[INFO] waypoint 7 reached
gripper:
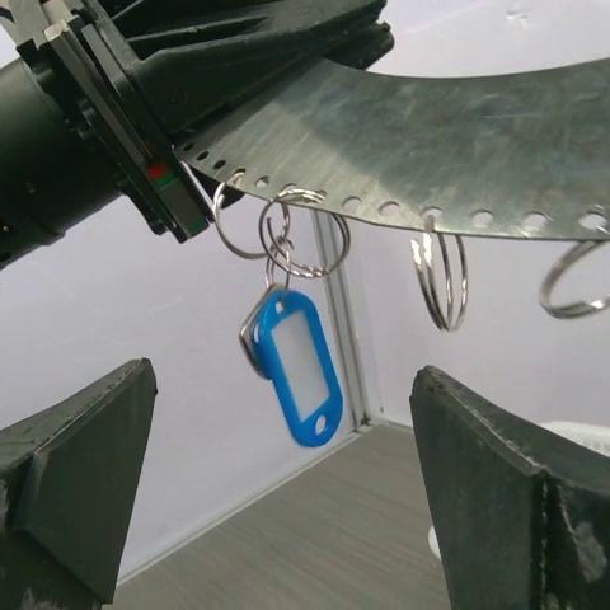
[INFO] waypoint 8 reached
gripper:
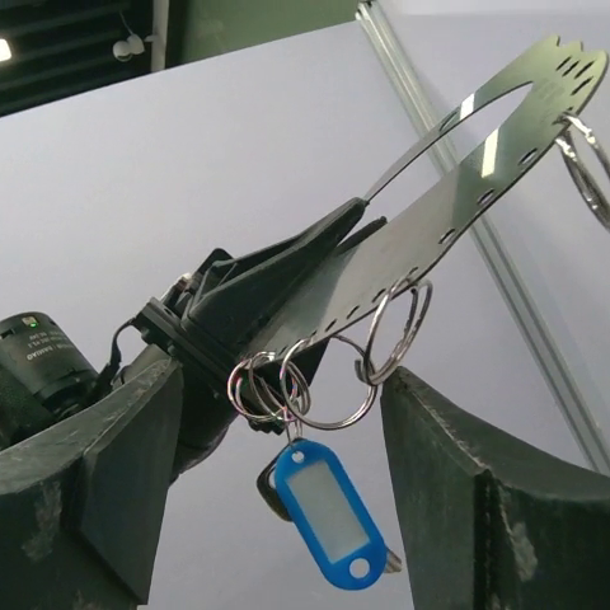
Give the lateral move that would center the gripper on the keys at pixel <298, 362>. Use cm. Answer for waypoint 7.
Right by 0.5 centimetres.
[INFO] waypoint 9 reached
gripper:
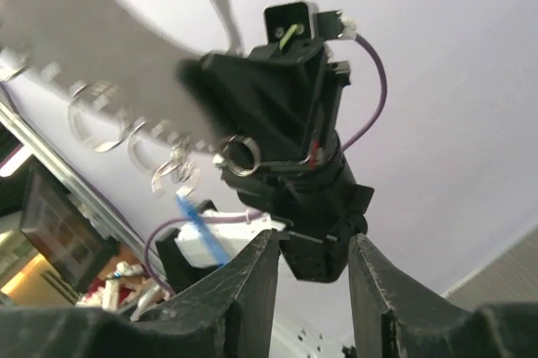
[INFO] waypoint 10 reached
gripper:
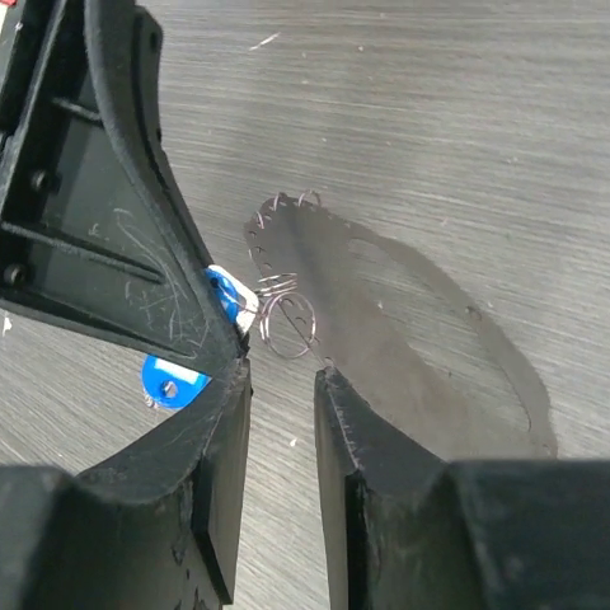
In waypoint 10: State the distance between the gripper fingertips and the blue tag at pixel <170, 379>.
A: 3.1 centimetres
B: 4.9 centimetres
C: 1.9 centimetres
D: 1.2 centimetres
B
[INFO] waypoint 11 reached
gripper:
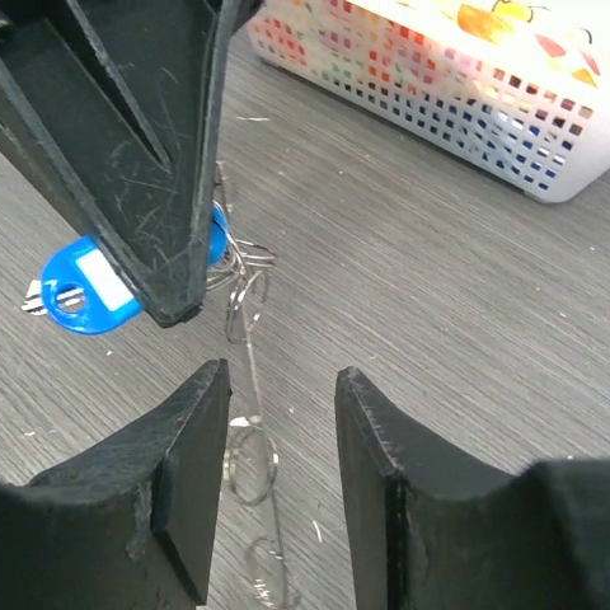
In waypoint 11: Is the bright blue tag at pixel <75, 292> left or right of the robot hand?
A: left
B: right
A
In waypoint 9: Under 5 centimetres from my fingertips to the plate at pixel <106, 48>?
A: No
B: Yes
A
